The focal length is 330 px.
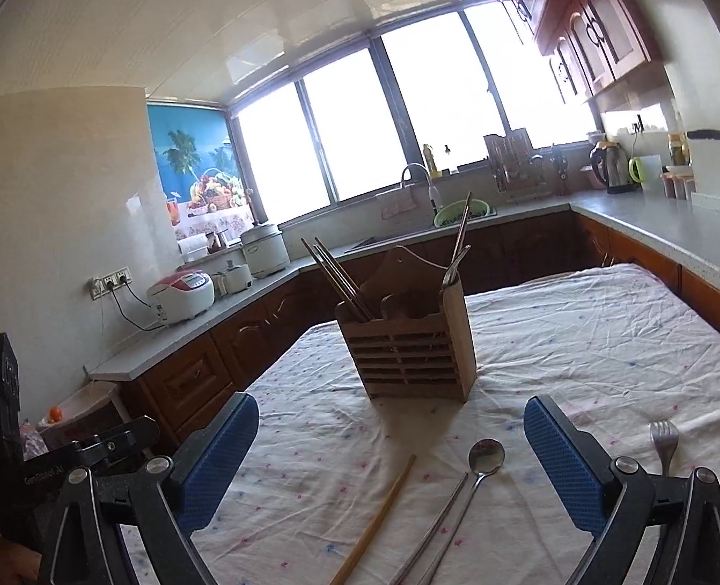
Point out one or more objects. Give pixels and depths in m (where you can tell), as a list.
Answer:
- metal chopstick (425, 542): 0.203 m
- wooden slatted utensil holder (409, 356): 0.388 m
- fork (663, 441)
- wooden chopstick (366, 533): 0.227 m
- metal spoon (486, 458): 0.257 m

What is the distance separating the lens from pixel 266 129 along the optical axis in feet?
8.096

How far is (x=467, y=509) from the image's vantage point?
0.729ft

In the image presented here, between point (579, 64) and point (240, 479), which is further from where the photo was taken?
point (579, 64)

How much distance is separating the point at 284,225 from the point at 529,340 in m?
2.353

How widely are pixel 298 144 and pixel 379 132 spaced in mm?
671

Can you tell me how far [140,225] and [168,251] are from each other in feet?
0.785

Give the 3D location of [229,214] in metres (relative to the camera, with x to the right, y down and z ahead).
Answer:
(-1.018, -0.601, 2.388)

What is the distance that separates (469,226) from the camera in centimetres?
143.6

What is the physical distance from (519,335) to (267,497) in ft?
1.362

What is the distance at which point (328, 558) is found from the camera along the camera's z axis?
0.212m

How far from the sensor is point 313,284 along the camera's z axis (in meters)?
1.849

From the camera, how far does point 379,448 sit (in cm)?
34.0

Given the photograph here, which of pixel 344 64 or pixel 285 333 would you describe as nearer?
pixel 285 333

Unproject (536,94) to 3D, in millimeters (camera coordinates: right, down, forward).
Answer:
(1133, -1330, 1671)

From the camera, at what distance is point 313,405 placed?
47.4 cm

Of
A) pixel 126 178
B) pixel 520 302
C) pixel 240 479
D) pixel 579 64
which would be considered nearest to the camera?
pixel 240 479

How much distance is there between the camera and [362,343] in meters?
0.420
